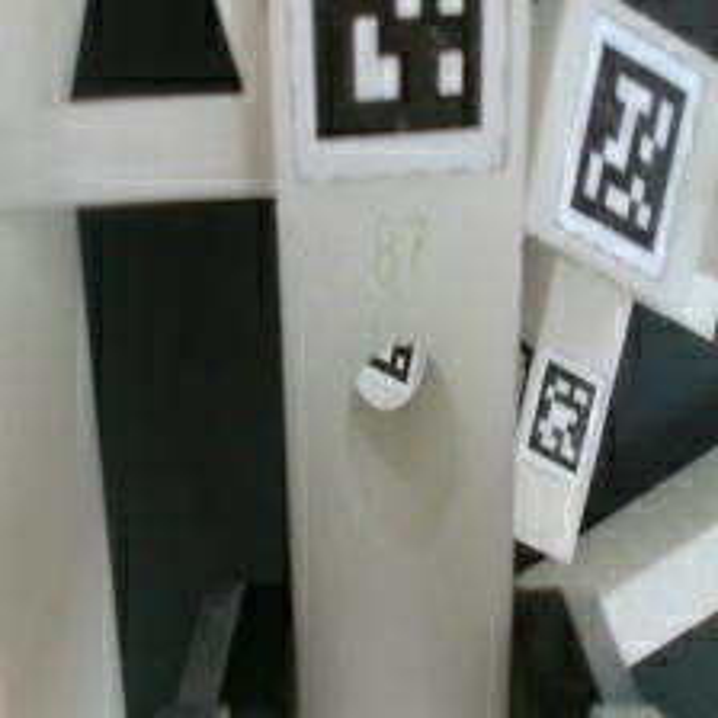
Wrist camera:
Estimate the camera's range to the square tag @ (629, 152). The distance from the camera to the square tag @ (629, 152) is 11.0 cm.
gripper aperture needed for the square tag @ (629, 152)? The estimated width of the square tag @ (629, 152) is 2.4 cm.
